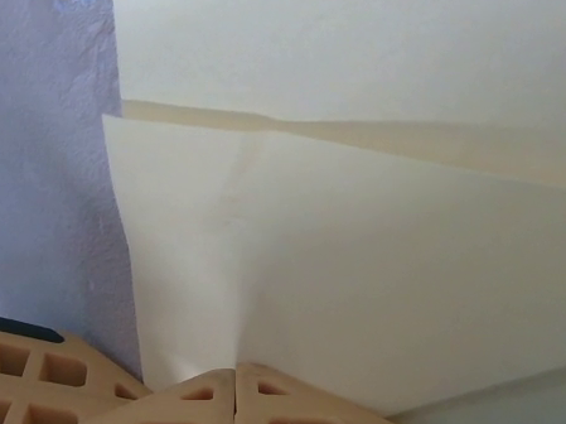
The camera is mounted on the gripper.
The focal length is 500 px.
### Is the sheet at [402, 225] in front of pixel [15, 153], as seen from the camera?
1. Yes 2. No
1

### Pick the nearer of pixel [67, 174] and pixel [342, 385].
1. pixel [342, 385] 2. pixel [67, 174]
1

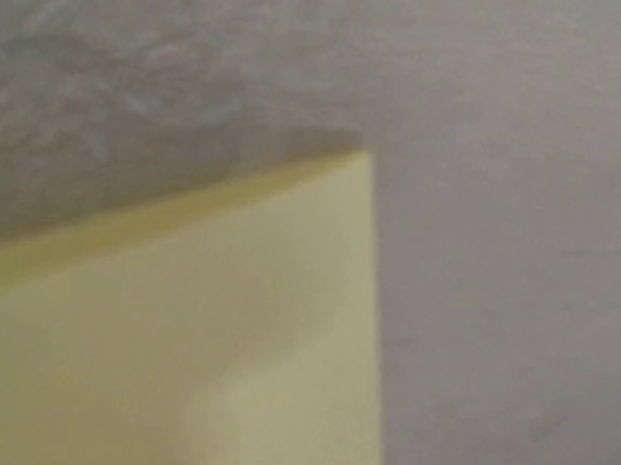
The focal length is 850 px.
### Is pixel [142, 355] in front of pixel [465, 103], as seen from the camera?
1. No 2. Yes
2

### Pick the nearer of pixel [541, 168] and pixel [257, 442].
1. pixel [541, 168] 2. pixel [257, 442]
2

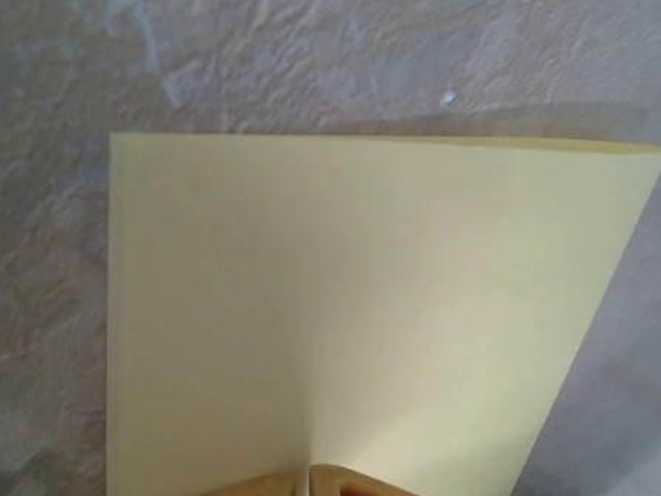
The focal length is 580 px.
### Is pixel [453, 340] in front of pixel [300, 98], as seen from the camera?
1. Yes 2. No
2

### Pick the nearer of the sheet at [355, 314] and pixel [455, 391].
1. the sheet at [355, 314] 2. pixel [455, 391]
1

